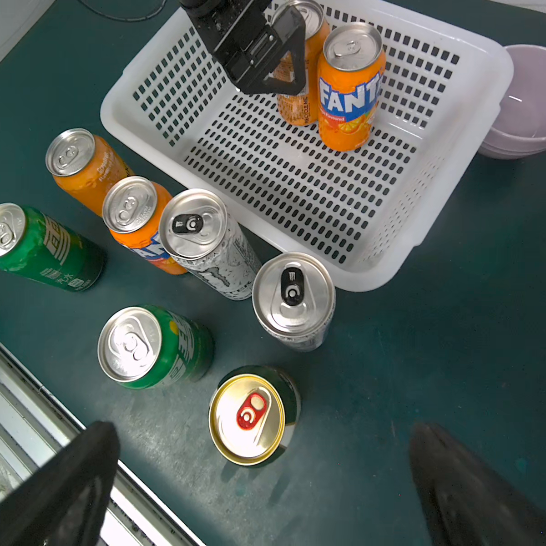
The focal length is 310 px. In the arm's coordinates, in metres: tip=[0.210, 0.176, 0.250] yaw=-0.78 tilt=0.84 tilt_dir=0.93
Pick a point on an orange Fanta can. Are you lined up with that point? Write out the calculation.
Orange Fanta can: at (353, 59)
Going straight down, the gripper lands at: (284, 416)
Offset right in the picture ≈ 0.072 m
Offset up in the picture ≈ 0.286 m
Picture right, in the arm's axes = (cos(yaw), sin(yaw)) = (cos(-0.78), sin(-0.78)) = (0.711, -0.703)
Picture up, in the arm's axes = (-sin(yaw), cos(yaw)) = (0.703, 0.711)
Move = offset right × picture right + offset up × picture up = 0.072 × (0.711, -0.703) + 0.286 × (0.703, 0.711) = (0.252, 0.153) m
New position = tip + move = (0.210, 0.176) + (0.252, 0.153) = (0.462, 0.329) m
Length of the move = √(0.252² + 0.153²) = 0.295 m
Lined up (within 0.02 m)? 0.295 ≥ 0.02, so no
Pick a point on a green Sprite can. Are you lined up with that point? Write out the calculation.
Green Sprite can: at (25, 243)
Going straight down, the gripper lands at: (284, 416)
Offset right in the picture ≈ -0.248 m
Offset up in the picture ≈ 0.137 m
Picture right, in the arm's axes = (cos(yaw), sin(yaw)) = (cos(-0.78), sin(-0.78)) = (0.711, -0.703)
Picture up, in the arm's axes = (-sin(yaw), cos(yaw)) = (0.703, 0.711)
Move = offset right × picture right + offset up × picture up = -0.248 × (0.711, -0.703) + 0.137 × (0.703, 0.711) = (-0.080, 0.272) m
New position = tip + move = (0.210, 0.176) + (-0.080, 0.272) = (0.130, 0.448) m
Length of the move = √((-0.080)² + 0.272²) = 0.284 m
Lined up (within 0.02 m)? 0.284 ≥ 0.02, so no
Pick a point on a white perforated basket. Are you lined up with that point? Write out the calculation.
White perforated basket: at (353, 207)
Going straight down, the gripper lands at: (284, 416)
Offset right in the picture ≈ 0.080 m
Offset up in the picture ≈ 0.210 m
Picture right, in the arm's axes = (cos(yaw), sin(yaw)) = (cos(-0.78), sin(-0.78)) = (0.711, -0.703)
Picture up, in the arm's axes = (-sin(yaw), cos(yaw)) = (0.703, 0.711)
Move = offset right × picture right + offset up × picture up = 0.080 × (0.711, -0.703) + 0.210 × (0.703, 0.711) = (0.205, 0.093) m
New position = tip + move = (0.210, 0.176) + (0.205, 0.093) = (0.415, 0.269) m
Length of the move = √(0.205² + 0.093²) = 0.225 m
Lined up (within 0.02 m)? 0.225 ≥ 0.02, so no
